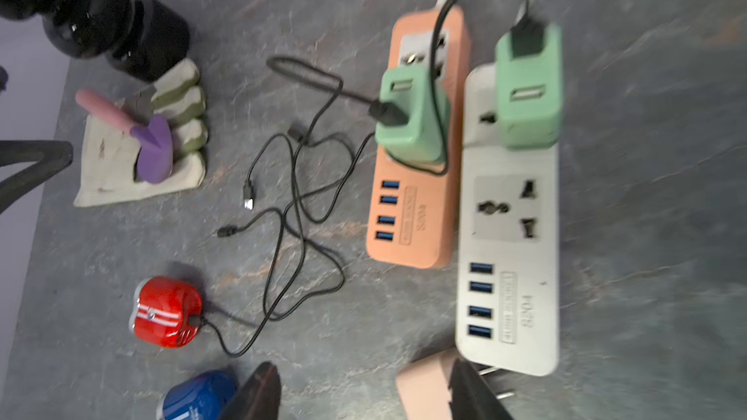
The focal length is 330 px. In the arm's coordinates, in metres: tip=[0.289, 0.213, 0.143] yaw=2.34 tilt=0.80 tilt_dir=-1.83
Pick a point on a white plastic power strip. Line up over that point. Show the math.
White plastic power strip: at (506, 307)
Where the gripper would land: (450, 328)
Error right in the image ≈ 0.030 m
Error up in the image ≈ 0.013 m
Image right, in the arm's axes = (cos(yaw), sin(yaw)) = (cos(2.34), sin(2.34)) = (-0.696, 0.718)
Image up, in the arm's axes = (-sin(yaw), cos(yaw)) = (-0.718, -0.696)
Move = error right · image right + error up · image up = 0.030 · (-0.696, 0.718) + 0.013 · (-0.718, -0.696) = (-0.030, 0.012) m
New position = tip + move = (0.289, 0.213) + (-0.030, 0.012) = (0.259, 0.225) m
Length of the move = √((-0.030)² + 0.012²) = 0.032 m
Lined up before the move (within 0.02 m)? 0.032 ≥ 0.02, so no
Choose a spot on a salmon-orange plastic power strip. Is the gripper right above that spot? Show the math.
Salmon-orange plastic power strip: at (419, 219)
Where the gripper would land: (450, 328)
Error right in the image ≈ -0.017 m
Error up in the image ≈ 0.059 m
Image right, in the arm's axes = (cos(yaw), sin(yaw)) = (cos(2.34), sin(2.34)) = (-0.696, 0.718)
Image up, in the arm's axes = (-sin(yaw), cos(yaw)) = (-0.718, -0.696)
Move = error right · image right + error up · image up = -0.017 · (-0.696, 0.718) + 0.059 · (-0.718, -0.696) = (-0.031, -0.053) m
New position = tip + move = (0.289, 0.213) + (-0.031, -0.053) = (0.258, 0.160) m
Length of the move = √((-0.031)² + (-0.053)²) = 0.061 m
Lined up (within 0.02 m)? 0.061 ≥ 0.02, so no
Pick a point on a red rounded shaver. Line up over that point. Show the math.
Red rounded shaver: at (164, 311)
Where the gripper would land: (450, 328)
Error right in the image ≈ -0.255 m
Error up in the image ≈ -0.008 m (measured parallel to the ground, though from here the point appears above the landing spot)
Image right, in the arm's axes = (cos(yaw), sin(yaw)) = (cos(2.34), sin(2.34)) = (-0.696, 0.718)
Image up, in the arm's axes = (-sin(yaw), cos(yaw)) = (-0.718, -0.696)
Move = error right · image right + error up · image up = -0.255 · (-0.696, 0.718) + (-0.008) · (-0.718, -0.696) = (0.183, -0.178) m
New position = tip + move = (0.289, 0.213) + (0.183, -0.178) = (0.472, 0.035) m
Length of the move = √(0.183² + (-0.178)²) = 0.255 m
Lined up before the move (within 0.02 m)? 0.255 ≥ 0.02, so no
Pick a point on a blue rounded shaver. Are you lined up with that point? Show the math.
Blue rounded shaver: at (194, 411)
Where the gripper would land: (450, 328)
Error right in the image ≈ -0.202 m
Error up in the image ≈ -0.075 m
Image right, in the arm's axes = (cos(yaw), sin(yaw)) = (cos(2.34), sin(2.34)) = (-0.696, 0.718)
Image up, in the arm's axes = (-sin(yaw), cos(yaw)) = (-0.718, -0.696)
Move = error right · image right + error up · image up = -0.202 · (-0.696, 0.718) + (-0.075) · (-0.718, -0.696) = (0.194, -0.093) m
New position = tip + move = (0.289, 0.213) + (0.194, -0.093) = (0.483, 0.120) m
Length of the move = √(0.194² + (-0.093)²) = 0.215 m
Lined up (within 0.02 m)? 0.215 ≥ 0.02, so no
